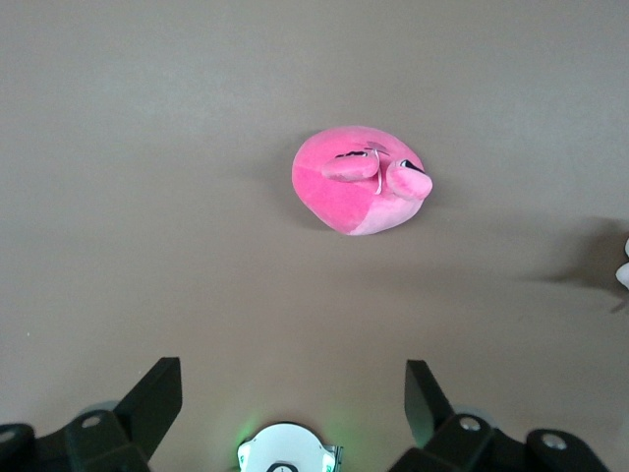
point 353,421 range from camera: 700mm
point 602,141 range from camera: 569mm
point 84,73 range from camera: 579mm
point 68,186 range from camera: 621mm
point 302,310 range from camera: 654mm
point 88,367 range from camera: 699mm
